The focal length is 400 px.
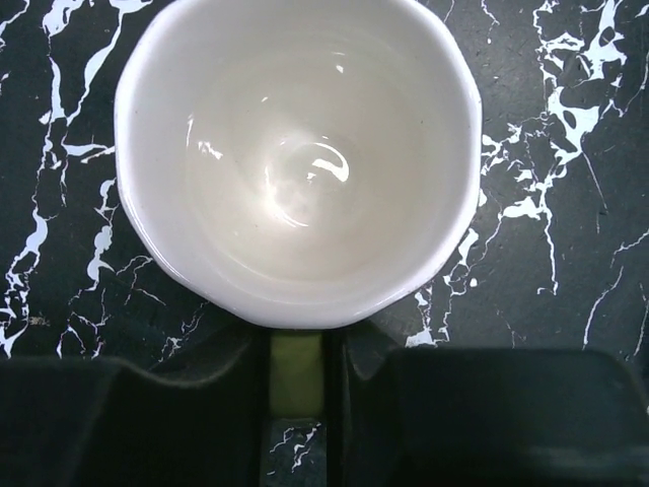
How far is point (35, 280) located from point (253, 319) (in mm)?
163

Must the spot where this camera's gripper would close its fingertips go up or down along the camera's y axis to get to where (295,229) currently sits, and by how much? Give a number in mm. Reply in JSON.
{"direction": "up", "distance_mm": 23}

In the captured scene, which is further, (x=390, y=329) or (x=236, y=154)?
(x=390, y=329)

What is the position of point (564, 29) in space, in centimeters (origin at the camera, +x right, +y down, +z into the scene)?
(11.8, -10.7, 19.4)

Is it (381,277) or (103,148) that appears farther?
(103,148)

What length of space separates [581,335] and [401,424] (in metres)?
0.20

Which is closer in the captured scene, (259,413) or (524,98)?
(259,413)

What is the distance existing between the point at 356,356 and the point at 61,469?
0.06 m

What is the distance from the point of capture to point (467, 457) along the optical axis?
0.102 feet

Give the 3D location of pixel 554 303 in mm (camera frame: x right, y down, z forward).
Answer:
(119, 29, 206)

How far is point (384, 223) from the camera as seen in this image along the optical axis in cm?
12.3

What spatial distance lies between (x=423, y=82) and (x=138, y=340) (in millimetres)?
185

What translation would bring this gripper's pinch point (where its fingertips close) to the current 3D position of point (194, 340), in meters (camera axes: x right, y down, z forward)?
(-0.060, 0.032, 0.058)

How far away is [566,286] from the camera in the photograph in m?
0.20

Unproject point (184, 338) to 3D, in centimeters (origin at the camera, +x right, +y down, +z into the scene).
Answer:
(-7.3, 4.7, 20.7)

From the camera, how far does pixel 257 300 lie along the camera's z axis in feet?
0.35

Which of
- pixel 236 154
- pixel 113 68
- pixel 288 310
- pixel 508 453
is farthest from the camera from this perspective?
pixel 113 68

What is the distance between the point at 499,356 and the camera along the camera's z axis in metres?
0.03

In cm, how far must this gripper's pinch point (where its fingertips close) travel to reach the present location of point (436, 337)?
9.3

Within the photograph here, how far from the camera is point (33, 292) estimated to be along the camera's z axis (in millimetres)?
205

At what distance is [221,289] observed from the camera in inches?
4.11

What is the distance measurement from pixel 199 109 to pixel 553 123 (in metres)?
0.17

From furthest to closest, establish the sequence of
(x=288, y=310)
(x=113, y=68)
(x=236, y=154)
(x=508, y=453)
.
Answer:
(x=113, y=68) → (x=236, y=154) → (x=288, y=310) → (x=508, y=453)

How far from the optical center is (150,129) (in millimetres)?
103

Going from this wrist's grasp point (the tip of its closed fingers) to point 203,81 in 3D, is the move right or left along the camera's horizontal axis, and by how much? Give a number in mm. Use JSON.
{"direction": "left", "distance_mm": 26}

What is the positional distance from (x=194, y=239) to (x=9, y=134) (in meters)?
0.16

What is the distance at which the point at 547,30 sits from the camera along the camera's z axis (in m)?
0.19
